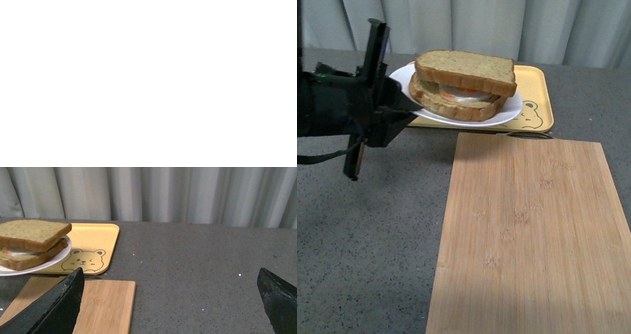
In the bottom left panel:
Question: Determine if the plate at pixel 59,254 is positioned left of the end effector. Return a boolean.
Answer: True

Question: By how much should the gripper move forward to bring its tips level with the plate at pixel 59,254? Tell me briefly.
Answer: Around 275 millimeters forward.

